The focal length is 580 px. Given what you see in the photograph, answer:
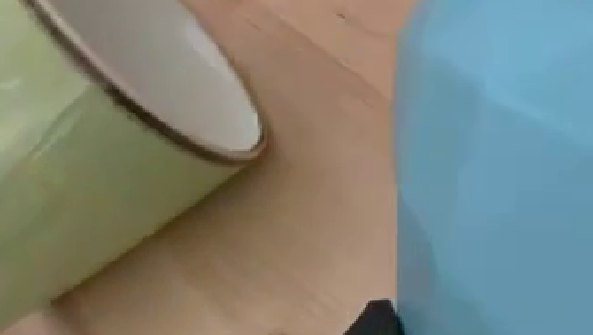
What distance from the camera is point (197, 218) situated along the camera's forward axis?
0.703ft

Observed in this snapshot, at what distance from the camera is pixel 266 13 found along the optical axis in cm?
23.5

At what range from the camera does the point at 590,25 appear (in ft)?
0.292

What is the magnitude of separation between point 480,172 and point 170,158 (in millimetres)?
101

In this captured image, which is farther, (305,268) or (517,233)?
(305,268)

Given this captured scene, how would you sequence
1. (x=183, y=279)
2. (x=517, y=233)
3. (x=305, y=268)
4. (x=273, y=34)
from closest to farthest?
(x=517, y=233)
(x=305, y=268)
(x=183, y=279)
(x=273, y=34)

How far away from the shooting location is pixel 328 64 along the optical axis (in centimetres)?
21.0

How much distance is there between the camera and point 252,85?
0.738ft

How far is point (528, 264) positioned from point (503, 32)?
1.68 inches

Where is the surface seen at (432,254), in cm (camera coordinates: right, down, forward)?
(2.0, 1.3, 8.4)

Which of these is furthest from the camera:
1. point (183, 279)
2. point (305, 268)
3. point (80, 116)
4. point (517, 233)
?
point (183, 279)

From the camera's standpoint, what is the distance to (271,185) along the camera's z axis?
20.4 centimetres

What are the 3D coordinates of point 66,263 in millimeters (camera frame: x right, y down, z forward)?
(-70, 30, 186)

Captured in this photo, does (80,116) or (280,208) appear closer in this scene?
(80,116)

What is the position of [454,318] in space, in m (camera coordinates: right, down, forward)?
(0.022, 0.021, 0.077)

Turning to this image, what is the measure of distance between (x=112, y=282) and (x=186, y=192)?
66 mm

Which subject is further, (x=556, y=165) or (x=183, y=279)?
(x=183, y=279)

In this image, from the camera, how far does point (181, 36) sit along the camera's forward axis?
0.700 feet

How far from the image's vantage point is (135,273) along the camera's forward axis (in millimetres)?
220

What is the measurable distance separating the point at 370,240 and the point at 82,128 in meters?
0.086

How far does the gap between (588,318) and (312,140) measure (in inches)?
5.67

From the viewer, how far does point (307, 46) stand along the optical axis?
21.9 centimetres

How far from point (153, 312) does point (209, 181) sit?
60mm
